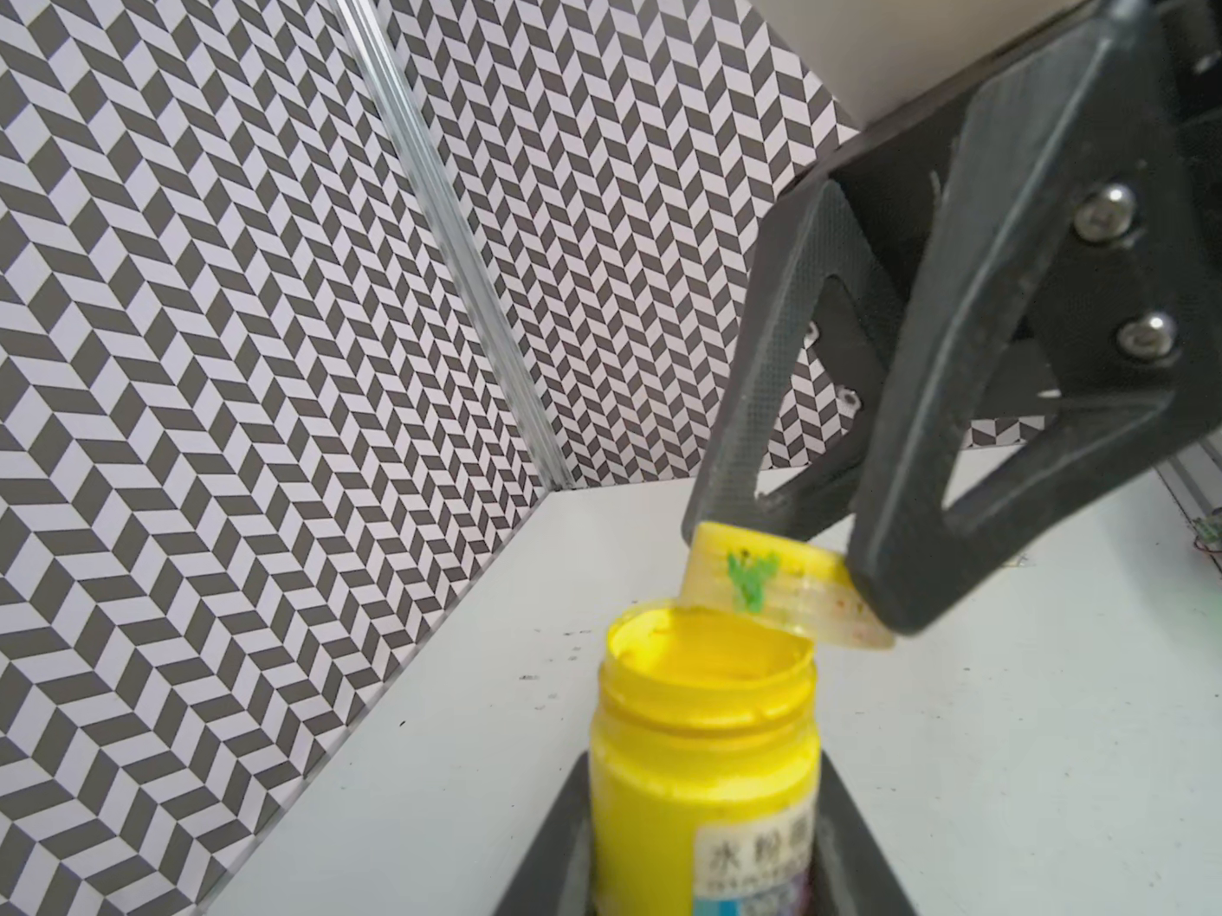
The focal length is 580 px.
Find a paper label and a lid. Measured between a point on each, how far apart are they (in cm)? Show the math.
Paper label: at (757, 862), depth ≈ 6.7 cm
Lid: at (780, 588), depth ≈ 7.9 cm
Gap across the image ≈ 2.7 cm
Depth gap = 7.9 - 6.7 = 1.2 cm
Straight-line distance = √(gap across the image² + depth gap²) = √(2.7² + 1.2²) = 3.0 cm
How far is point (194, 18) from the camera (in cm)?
50.0
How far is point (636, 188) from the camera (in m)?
0.658
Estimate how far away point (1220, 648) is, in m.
0.359
